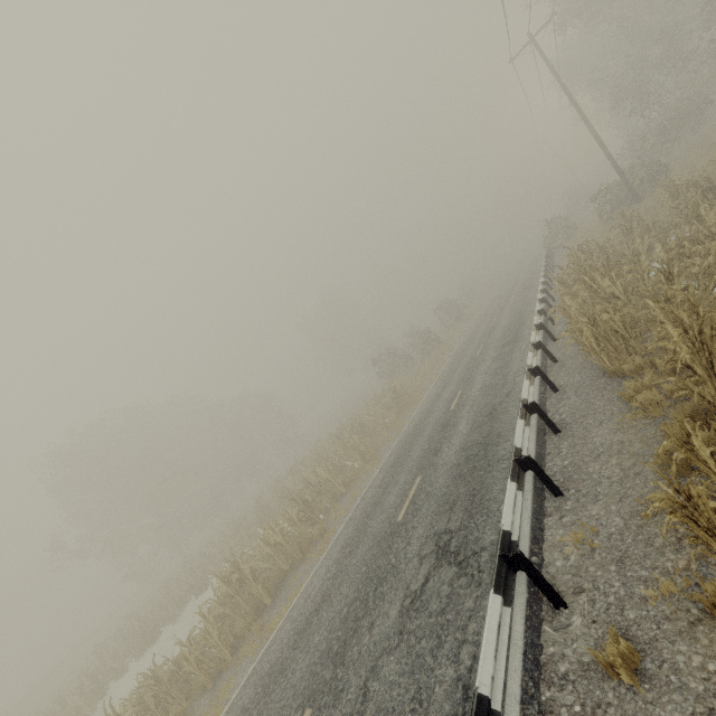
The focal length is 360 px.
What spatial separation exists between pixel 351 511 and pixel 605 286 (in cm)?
1055

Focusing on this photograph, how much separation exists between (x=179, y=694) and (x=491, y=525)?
10506 mm

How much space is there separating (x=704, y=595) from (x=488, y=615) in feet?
6.81

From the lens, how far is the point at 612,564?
4.45 meters

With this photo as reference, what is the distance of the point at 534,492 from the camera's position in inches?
254

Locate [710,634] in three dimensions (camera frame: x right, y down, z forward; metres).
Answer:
(3.20, 2.51, 3.25)

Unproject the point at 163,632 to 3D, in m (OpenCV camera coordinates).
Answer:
(-11.58, 16.39, 21.36)

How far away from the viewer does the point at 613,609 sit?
13.2 feet

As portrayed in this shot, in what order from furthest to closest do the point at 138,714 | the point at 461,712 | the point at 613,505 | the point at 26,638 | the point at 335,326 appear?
the point at 26,638 > the point at 335,326 > the point at 138,714 > the point at 613,505 > the point at 461,712

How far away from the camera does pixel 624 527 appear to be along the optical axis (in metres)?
4.75

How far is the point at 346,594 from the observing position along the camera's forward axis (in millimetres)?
7918

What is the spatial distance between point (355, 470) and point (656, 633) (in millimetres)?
14349

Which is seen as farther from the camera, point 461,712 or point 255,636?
point 255,636

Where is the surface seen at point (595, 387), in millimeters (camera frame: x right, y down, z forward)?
(5453, 680, 8211)

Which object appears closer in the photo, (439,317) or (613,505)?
(613,505)

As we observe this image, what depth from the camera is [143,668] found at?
18719mm

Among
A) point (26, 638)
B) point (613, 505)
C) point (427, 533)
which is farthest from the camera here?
point (26, 638)

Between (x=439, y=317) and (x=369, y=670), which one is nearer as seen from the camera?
(x=369, y=670)

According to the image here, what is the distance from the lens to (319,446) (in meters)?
25.9

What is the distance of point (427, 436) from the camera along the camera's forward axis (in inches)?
520

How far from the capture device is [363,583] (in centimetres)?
779
